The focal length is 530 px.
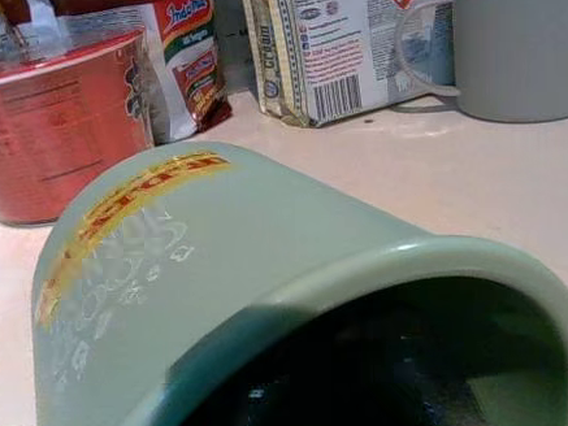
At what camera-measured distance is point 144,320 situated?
0.07 meters

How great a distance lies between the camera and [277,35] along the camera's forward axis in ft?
1.04

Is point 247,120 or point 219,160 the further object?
point 247,120

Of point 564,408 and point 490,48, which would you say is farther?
point 490,48

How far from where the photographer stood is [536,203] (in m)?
0.22

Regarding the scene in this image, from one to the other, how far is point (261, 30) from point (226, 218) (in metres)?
0.29

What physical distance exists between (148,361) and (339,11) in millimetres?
287

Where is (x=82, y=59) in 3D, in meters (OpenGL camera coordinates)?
(-0.101, 0.077, -0.250)

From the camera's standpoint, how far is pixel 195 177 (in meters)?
0.10

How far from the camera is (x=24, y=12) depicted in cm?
34.6

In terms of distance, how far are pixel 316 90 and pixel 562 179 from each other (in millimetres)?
151

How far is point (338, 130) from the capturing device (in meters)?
0.34

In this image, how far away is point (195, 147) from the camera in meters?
0.12

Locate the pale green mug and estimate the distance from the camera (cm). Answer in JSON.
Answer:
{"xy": [222, 313], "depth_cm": 6.0}

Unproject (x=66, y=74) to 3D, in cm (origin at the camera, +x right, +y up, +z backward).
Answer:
(-10.8, 6.8, -24.7)

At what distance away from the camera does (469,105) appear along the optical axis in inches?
12.36

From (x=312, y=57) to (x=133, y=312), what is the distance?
0.889ft

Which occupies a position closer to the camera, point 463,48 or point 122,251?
point 122,251
